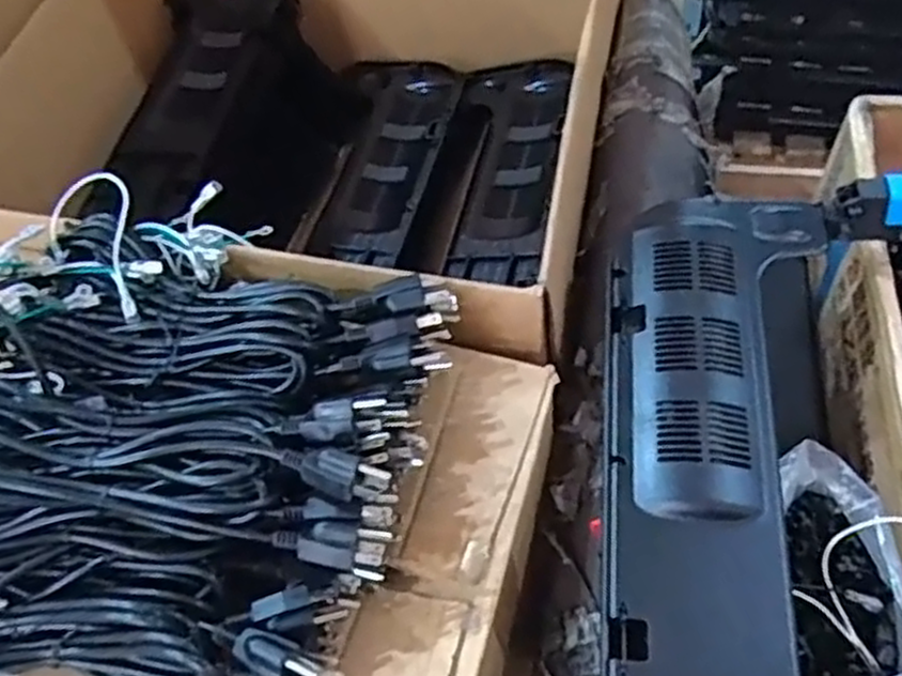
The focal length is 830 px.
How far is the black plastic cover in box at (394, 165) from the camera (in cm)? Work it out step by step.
Endpoints: (409, 63), (360, 263)
Real span ≈ 24.7 cm
Apparent span = sqrt((409 - 360)^2 + (263 - 63)^2) = 206 px
Distance = focal length * real span / apparent span = 830 * 24.7 / 206 = 99.5 cm
